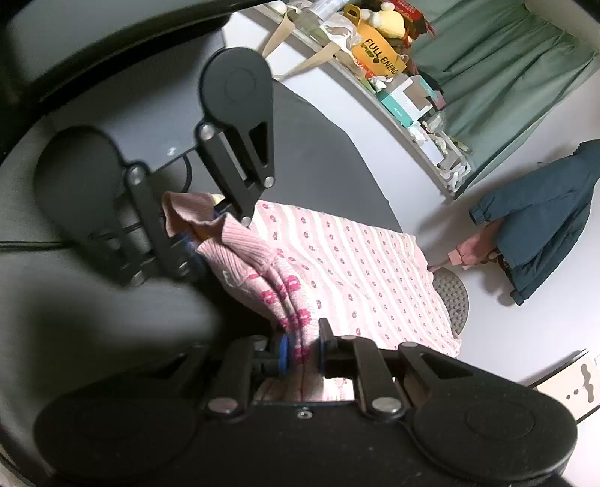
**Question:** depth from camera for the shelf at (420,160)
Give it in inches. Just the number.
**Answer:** 40.5

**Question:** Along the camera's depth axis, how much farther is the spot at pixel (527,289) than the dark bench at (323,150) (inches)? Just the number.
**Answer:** 21.1

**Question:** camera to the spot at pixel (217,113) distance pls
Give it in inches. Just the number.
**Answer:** 3.7

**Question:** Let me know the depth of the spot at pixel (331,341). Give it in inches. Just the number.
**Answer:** 4.2

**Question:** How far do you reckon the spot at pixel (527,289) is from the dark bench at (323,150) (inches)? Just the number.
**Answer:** 50.3

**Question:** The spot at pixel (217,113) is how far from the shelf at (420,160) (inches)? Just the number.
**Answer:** 44.0

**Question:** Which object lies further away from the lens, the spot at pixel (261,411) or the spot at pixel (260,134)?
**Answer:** spot at pixel (260,134)

